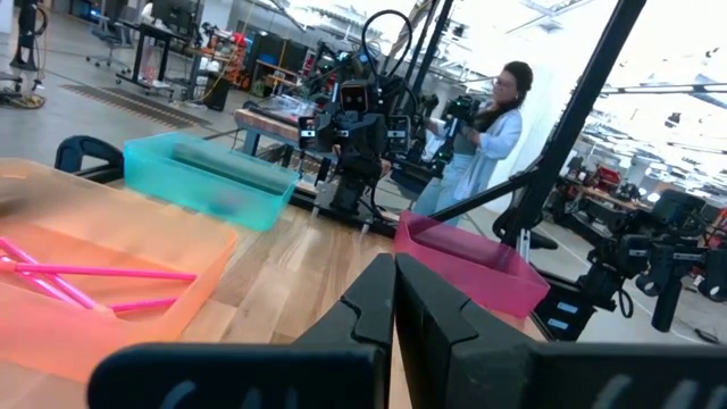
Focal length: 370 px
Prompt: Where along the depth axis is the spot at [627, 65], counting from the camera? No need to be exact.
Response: approximately 398 cm

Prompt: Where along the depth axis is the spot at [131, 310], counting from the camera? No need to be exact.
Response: approximately 34 cm

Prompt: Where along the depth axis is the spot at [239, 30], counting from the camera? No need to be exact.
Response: approximately 411 cm

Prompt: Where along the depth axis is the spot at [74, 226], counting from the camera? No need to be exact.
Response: approximately 42 cm

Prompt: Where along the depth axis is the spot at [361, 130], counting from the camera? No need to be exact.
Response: approximately 58 cm

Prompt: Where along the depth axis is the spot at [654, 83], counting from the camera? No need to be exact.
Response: approximately 390 cm

